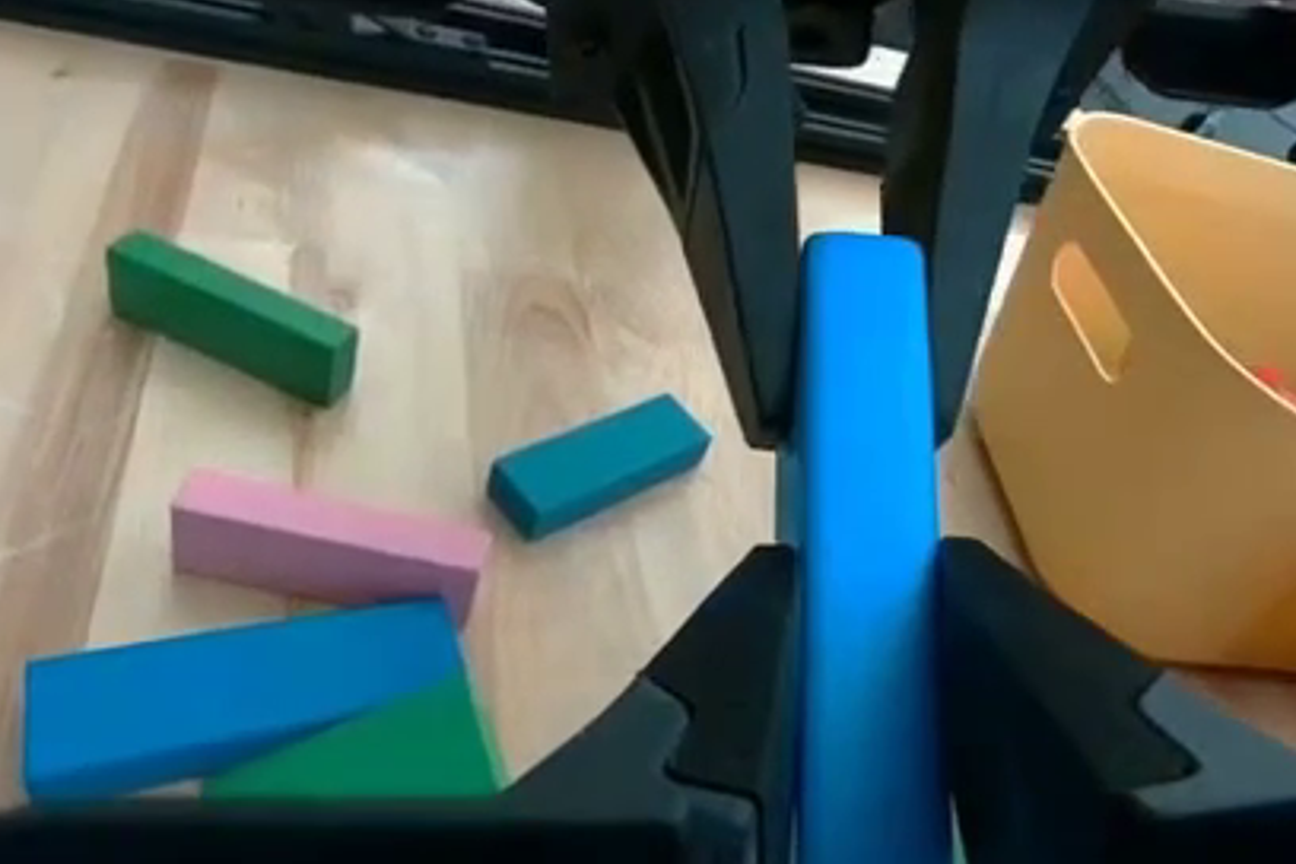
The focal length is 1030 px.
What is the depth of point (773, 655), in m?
0.08
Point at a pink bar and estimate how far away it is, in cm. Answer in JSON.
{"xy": [274, 538], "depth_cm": 24.9}
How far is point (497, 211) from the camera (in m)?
0.42
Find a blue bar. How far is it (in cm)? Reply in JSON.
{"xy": [154, 713], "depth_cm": 21.9}
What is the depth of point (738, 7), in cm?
12.8
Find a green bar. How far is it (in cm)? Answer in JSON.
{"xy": [182, 293], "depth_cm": 30.1}
